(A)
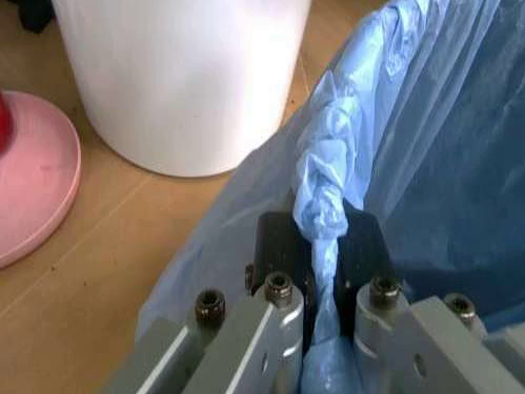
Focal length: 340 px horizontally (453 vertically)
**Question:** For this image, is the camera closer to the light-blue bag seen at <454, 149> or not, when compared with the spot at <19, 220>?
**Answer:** yes

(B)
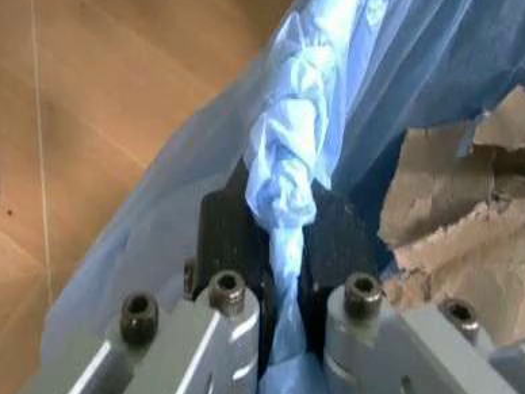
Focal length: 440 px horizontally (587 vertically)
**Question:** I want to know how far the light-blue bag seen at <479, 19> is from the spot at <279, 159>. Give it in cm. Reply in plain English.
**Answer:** Somewhere around 12.4 cm.

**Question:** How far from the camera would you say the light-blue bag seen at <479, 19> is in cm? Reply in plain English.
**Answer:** I'd say 18.1 cm.

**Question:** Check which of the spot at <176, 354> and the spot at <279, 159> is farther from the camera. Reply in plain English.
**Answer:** The spot at <279, 159>, it's more distant.

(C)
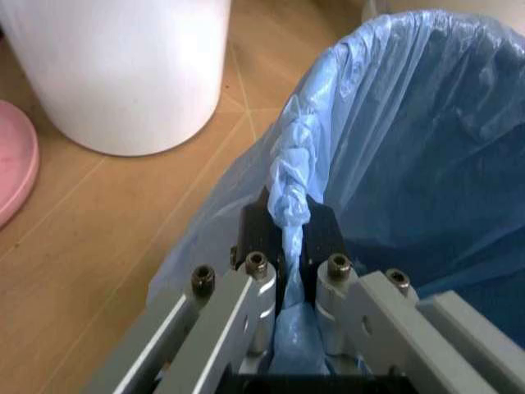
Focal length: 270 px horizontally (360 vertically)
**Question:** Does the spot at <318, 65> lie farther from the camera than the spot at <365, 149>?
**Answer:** no

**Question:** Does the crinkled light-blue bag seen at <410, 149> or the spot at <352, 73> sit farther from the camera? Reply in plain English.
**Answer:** The farther one is the crinkled light-blue bag seen at <410, 149>.

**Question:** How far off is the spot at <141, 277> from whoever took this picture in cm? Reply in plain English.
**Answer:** Looks like 39.3 cm.

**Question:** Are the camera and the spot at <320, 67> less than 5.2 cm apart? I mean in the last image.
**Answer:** no

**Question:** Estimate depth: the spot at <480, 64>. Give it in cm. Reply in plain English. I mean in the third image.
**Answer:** Approximately 15.7 cm.

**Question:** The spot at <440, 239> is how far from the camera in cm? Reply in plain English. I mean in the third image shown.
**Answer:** Somewhere near 21.4 cm.

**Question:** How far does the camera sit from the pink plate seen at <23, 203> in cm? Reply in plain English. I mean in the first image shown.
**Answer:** The pink plate seen at <23, 203> sits about 45.6 cm away.

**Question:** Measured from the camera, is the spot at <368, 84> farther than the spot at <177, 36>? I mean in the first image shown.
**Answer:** no

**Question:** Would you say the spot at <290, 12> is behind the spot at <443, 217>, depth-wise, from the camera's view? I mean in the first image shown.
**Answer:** yes

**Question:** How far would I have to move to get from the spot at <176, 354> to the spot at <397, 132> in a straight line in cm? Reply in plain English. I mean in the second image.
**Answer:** About 16.3 cm, straight-line.

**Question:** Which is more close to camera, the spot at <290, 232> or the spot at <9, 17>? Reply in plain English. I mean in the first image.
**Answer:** The spot at <290, 232>, I think.

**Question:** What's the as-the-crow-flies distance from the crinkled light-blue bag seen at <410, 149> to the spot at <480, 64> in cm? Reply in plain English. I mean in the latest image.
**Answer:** Looks like 5.2 cm.

